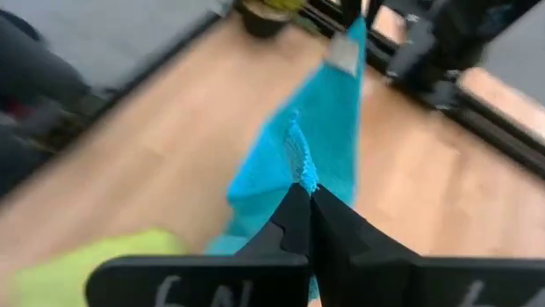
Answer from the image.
Between the surface at 379,37 and the surface at 106,161, the one lying at greater depth is the surface at 379,37.
Straight-line distance, the surface at 106,161 to the surface at 518,121: 73.9 cm.
The distance between the camera and the surface at 518,121 comes out to 56.5 cm.
In terms of distance to the camera, between the surface at 103,28 and the surface at 520,219 the larger belongs to the surface at 103,28.
The Euclidean distance from the surface at 520,219 to the surface at 379,37 measures 40.8 cm.
Along the camera's viewing axis, the surface at 64,150 is 34.2 cm out.
The depth of the surface at 90,265 is 30.6 cm.
